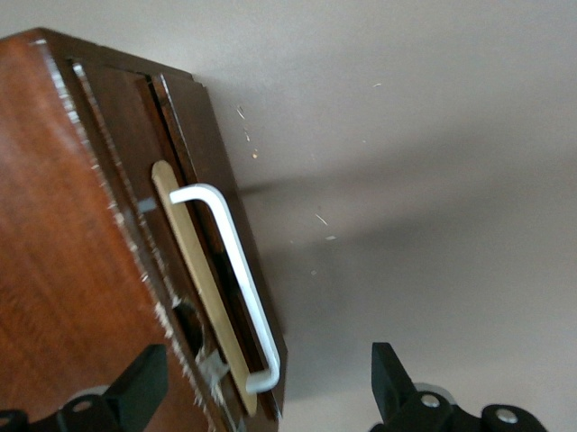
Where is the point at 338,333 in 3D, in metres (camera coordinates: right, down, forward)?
(0.059, 0.142, 0.437)

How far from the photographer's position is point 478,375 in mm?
448

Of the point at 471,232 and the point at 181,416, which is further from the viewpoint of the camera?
the point at 471,232

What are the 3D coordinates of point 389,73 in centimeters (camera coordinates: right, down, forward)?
(9.6, -14.4, 34.1)

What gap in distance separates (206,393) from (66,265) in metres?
0.110

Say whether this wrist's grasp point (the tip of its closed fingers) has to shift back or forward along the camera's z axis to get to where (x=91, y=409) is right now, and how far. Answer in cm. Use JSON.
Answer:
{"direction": "back", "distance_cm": 6.2}

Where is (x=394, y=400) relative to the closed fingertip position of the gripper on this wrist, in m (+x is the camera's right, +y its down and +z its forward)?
(0.044, -0.003, -0.049)

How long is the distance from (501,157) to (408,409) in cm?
34.3

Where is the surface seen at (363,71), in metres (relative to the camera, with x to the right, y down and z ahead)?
(0.071, -0.146, 0.341)

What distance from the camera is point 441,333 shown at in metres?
0.431

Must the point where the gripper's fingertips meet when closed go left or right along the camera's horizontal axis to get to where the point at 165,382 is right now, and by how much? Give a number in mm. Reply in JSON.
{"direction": "left", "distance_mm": 44}

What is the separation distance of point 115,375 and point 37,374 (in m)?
0.048

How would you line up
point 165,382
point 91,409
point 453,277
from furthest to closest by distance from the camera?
point 453,277, point 165,382, point 91,409

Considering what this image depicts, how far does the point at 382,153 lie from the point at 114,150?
267mm

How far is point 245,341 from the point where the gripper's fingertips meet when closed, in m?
0.108

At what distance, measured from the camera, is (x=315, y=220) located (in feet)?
1.285

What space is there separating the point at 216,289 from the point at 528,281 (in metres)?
0.367

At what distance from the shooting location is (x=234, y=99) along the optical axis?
35.4cm

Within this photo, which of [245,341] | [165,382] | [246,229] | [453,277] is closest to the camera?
[165,382]

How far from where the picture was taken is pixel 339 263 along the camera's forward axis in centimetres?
40.7

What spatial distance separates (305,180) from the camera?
0.378 metres

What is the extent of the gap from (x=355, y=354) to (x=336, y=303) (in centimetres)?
7.8

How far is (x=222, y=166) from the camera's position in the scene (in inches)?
13.59

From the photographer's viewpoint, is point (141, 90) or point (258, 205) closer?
point (141, 90)

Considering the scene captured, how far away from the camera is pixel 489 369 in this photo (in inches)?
17.49

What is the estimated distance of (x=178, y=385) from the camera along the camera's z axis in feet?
0.674

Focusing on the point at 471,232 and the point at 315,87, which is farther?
the point at 471,232
